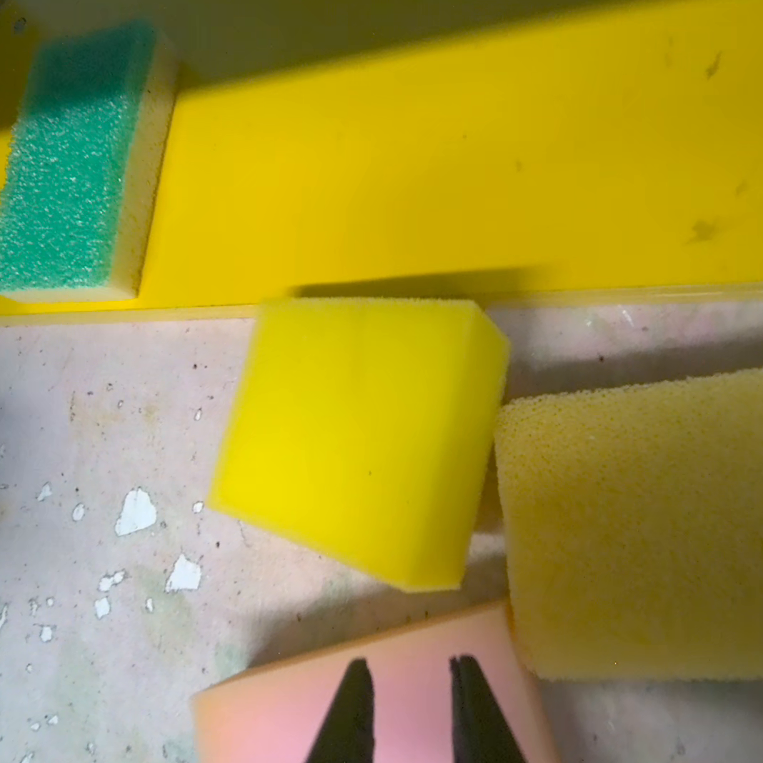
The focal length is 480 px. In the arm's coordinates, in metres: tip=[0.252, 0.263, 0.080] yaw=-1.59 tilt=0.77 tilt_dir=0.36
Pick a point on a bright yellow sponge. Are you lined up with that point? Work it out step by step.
Bright yellow sponge: at (353, 462)
Going straight down, the gripper lands at: (450, 638)
Gap right in the image: about -0.025 m
Gap up in the image: about 0.045 m
Image right, in the arm's axes = (cos(yaw), sin(yaw)) = (cos(-1.59), sin(-1.59)) = (-0.019, -1.000)
Image up, in the arm's axes = (-sin(yaw), cos(yaw)) = (1.000, -0.019)
Move = gap right * image right + gap up * image up = -0.025 * (-0.019, -1.000) + 0.045 * (1.000, -0.019) = (0.045, 0.024) m
New position = tip + move = (0.252, 0.263) + (0.045, 0.024) = (0.297, 0.287) m
Length of the move = sqrt(0.045^2 + 0.024^2) = 0.051 m
Lined up (within 0.02 m)? 0.051 >= 0.02, so no
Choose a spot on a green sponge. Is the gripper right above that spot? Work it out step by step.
Green sponge: at (76, 200)
Going straight down, the gripper lands at: (450, 638)
Gap right in the image: about -0.154 m
Gap up in the image: about 0.153 m
Image right, in the arm's axes = (cos(yaw), sin(yaw)) = (cos(-1.59), sin(-1.59)) = (-0.019, -1.000)
Image up, in the arm's axes = (-sin(yaw), cos(yaw)) = (1.000, -0.019)
Move = gap right * image right + gap up * image up = -0.154 * (-0.019, -1.000) + 0.153 * (1.000, -0.019) = (0.156, 0.151) m
New position = tip + move = (0.252, 0.263) + (0.156, 0.151) = (0.408, 0.414) m
Length of the move = sqrt(0.156^2 + 0.151^2) = 0.217 m
Lined up (within 0.02 m)? 0.217 >= 0.02, so no
